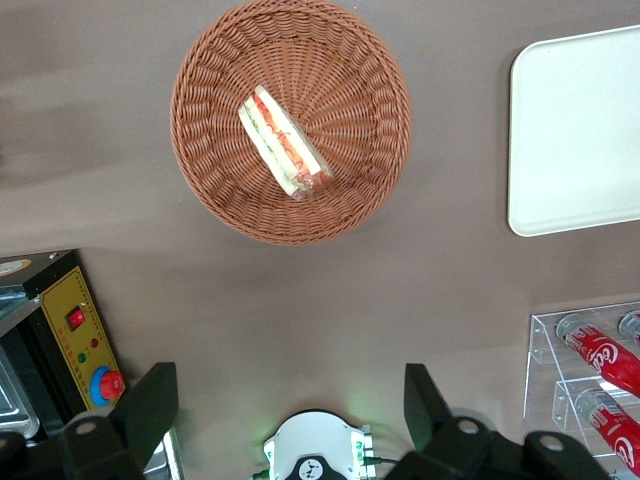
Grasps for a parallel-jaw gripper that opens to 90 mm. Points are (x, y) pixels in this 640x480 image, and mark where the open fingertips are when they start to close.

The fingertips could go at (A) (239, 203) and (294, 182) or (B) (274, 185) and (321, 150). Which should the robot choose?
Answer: B

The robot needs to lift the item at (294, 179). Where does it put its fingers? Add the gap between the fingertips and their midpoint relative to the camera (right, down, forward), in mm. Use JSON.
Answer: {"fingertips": [[274, 188], [315, 138]], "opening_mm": 74, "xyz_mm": [-32, -91, 438]}

